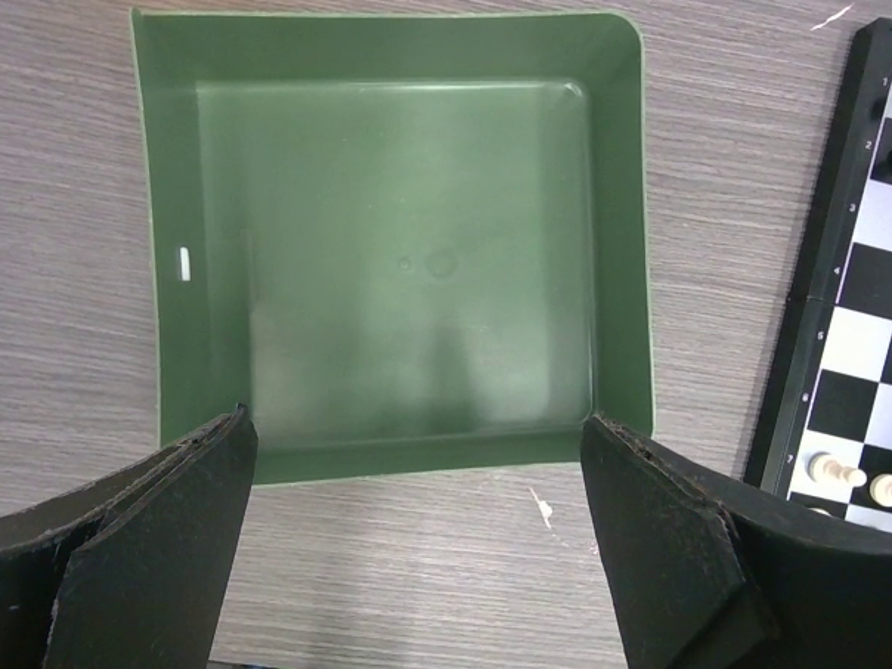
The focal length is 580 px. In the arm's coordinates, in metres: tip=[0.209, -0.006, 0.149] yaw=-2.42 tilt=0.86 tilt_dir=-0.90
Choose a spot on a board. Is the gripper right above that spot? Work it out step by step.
Board: at (835, 398)
Going straight down, the gripper lands at: (408, 389)
Error right in the picture ≈ 0.212 m
Error up in the picture ≈ -0.004 m
Picture right, in the arm's axes = (cos(yaw), sin(yaw)) = (cos(-2.42), sin(-2.42)) = (-0.751, -0.661)
Picture up, in the arm's axes = (-sin(yaw), cos(yaw)) = (0.661, -0.751)
Move = error right × picture right + error up × picture up = 0.212 × (-0.751, -0.661) + (-0.004) × (0.661, -0.751) = (-0.162, -0.137) m
Goal = tip + move = (0.209, -0.006) + (-0.162, -0.137) = (0.047, -0.143) m
Distance to move = √((-0.162)² + (-0.137)²) = 0.212 m
Lined up (within 0.02 m)? 0.212 ≥ 0.02, so no
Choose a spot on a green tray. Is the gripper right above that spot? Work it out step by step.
Green tray: at (398, 214)
Going straight down, the gripper lands at: (408, 389)
Error right in the picture ≈ -0.005 m
Error up in the picture ≈ 0.085 m
Picture right, in the arm's axes = (cos(yaw), sin(yaw)) = (cos(-2.42), sin(-2.42)) = (-0.751, -0.661)
Picture up, in the arm's axes = (-sin(yaw), cos(yaw)) = (0.661, -0.751)
Move = error right × picture right + error up × picture up = -0.005 × (-0.751, -0.661) + 0.085 × (0.661, -0.751) = (0.060, -0.061) m
Goal = tip + move = (0.209, -0.006) + (0.060, -0.061) = (0.269, -0.067) m
Distance to move = √(0.060² + (-0.061)²) = 0.086 m
Lined up (within 0.02 m)? 0.086 ≥ 0.02, so no
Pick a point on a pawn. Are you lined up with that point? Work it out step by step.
Pawn: at (824, 468)
Going straight down, the gripper lands at: (408, 389)
Error right in the picture ≈ 0.207 m
Error up in the picture ≈ -0.039 m
Picture right, in the arm's axes = (cos(yaw), sin(yaw)) = (cos(-2.42), sin(-2.42)) = (-0.751, -0.661)
Picture up, in the arm's axes = (-sin(yaw), cos(yaw)) = (0.661, -0.751)
Move = error right × picture right + error up × picture up = 0.207 × (-0.751, -0.661) + (-0.039) × (0.661, -0.751) = (-0.181, -0.108) m
Goal = tip + move = (0.209, -0.006) + (-0.181, -0.108) = (0.028, -0.114) m
Distance to move = √((-0.181)² + (-0.108)²) = 0.211 m
Lined up (within 0.02 m)? 0.211 ≥ 0.02, so no
